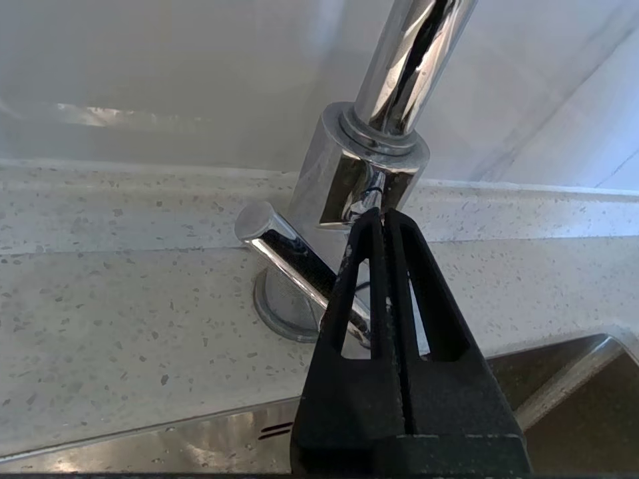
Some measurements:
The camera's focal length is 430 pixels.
[request] How far would I have to move to get from the surface at (263,103) to the surface at (165,112) in a straight line (millimeters)? Tell me briefly.
[reply] Close to 51 millimeters.
[request] I need to know which is nearer the camera, the surface at (72,444) or the surface at (625,141). Tell me briefly.
[reply] The surface at (72,444), by the look of it.
[request] Find the real distance, not the image one, between the surface at (66,430) and the surface at (570,32). Give it in millimeters. Tell me briefly.
[reply] They're about 370 millimeters apart.
[request] In this picture, how far from the camera is the surface at (165,112) (millimeters)? Tell me briefly.
[reply] About 226 millimeters from the camera.
[request] Between the surface at (570,32) and the surface at (277,110), which is at greater depth? Tell me briefly.
[reply] the surface at (570,32)
